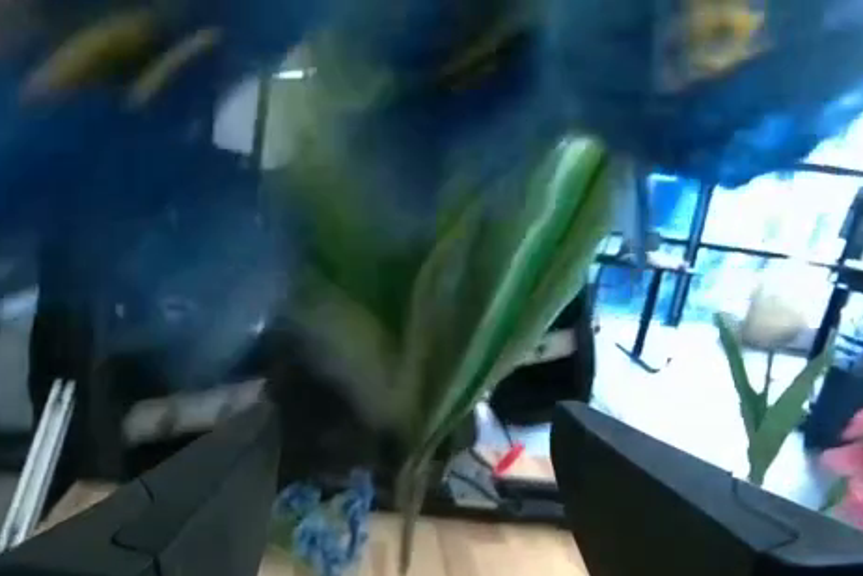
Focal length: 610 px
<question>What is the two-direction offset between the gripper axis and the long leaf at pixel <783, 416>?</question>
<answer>right: 8.8 inches, down: 4.4 inches</answer>
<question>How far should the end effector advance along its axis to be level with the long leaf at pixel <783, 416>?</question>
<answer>8.2 inches</answer>
